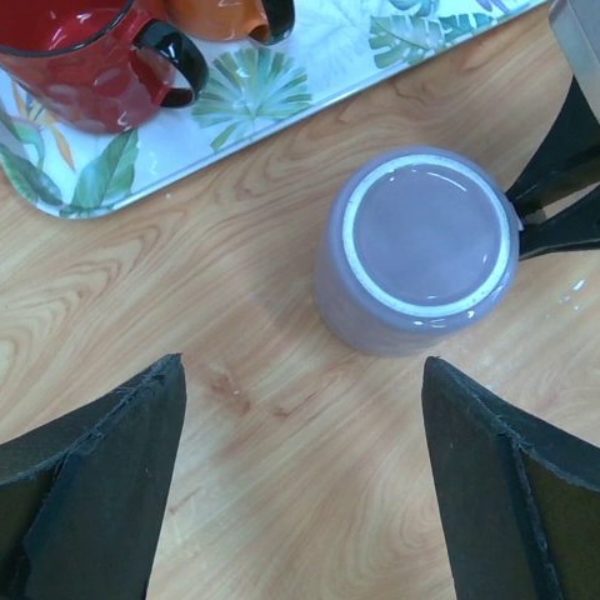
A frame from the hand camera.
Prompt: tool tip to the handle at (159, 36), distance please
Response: 17.5 centimeters.

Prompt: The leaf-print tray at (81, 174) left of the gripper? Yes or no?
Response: Yes.

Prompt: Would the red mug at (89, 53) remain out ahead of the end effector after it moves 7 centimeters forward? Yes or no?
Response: Yes.

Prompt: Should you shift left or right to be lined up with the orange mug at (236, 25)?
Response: Left.

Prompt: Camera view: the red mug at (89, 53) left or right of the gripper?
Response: Left.

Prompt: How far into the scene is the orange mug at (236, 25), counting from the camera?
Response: 30.6 centimeters.

